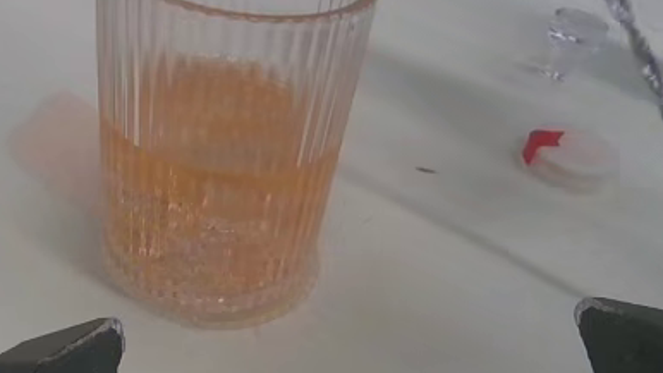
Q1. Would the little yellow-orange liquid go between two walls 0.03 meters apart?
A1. Nope

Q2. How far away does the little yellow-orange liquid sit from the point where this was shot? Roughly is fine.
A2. 0.17 meters, roughly.

